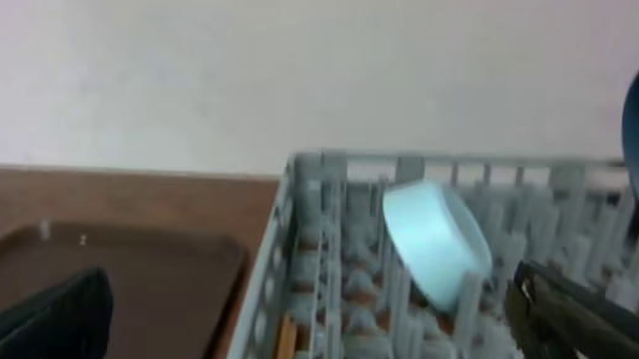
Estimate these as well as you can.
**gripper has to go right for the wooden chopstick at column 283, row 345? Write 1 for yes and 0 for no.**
0

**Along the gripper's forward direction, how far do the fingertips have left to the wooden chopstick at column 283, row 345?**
159 mm

